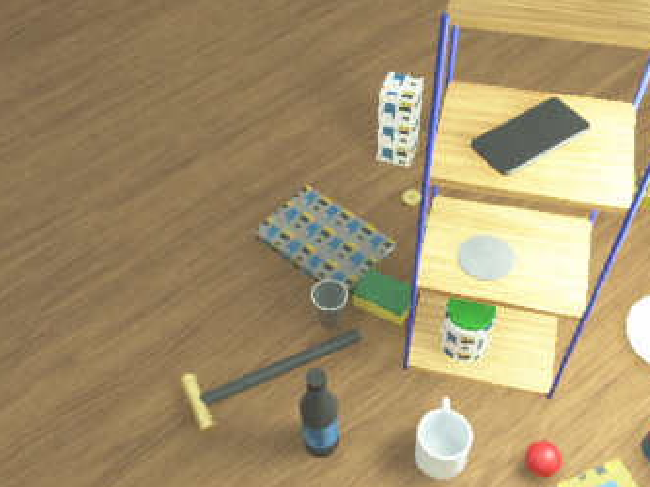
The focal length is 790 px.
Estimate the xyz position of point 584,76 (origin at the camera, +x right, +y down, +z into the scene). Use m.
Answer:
(0.603, -0.387, 1.875)

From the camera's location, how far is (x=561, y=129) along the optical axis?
3.453 ft

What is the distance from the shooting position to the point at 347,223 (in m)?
1.599

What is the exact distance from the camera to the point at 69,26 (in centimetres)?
205.8

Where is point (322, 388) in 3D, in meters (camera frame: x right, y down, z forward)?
(-0.005, 0.213, 1.159)

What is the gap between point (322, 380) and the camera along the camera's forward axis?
1152mm

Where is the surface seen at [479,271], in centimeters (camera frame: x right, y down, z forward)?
(23.7, 4.4, 122.4)

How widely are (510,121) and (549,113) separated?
54 mm

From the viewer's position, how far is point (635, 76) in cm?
186.9

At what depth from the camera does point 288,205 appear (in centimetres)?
163.1

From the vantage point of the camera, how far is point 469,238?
4.144ft

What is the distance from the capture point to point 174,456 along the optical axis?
1328 millimetres

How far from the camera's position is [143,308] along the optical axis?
1.513 metres
